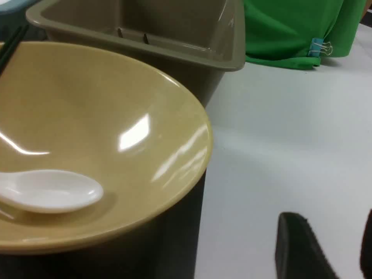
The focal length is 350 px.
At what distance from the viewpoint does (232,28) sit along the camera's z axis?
0.451 meters

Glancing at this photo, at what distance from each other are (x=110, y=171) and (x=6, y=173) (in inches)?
3.21

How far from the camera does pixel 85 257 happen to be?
0.254m

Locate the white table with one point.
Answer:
(301,136)

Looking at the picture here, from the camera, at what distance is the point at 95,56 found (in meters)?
0.333

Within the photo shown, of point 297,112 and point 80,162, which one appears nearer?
point 80,162

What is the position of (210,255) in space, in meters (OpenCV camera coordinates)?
(0.020, 0.092, 0.276)

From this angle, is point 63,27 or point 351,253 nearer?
point 351,253

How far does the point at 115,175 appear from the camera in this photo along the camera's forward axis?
1.020 ft

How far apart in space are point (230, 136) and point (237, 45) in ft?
0.349

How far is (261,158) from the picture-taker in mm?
393

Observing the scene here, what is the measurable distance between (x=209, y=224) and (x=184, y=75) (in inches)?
6.33

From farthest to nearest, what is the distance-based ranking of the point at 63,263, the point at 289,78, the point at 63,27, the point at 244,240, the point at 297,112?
the point at 289,78, the point at 297,112, the point at 63,27, the point at 244,240, the point at 63,263

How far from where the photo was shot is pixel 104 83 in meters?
0.333

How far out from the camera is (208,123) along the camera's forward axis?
0.869 ft

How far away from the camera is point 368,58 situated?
754 mm

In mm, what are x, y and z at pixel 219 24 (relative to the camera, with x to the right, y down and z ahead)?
(55, -188, 577)

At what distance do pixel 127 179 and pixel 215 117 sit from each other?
0.592ft
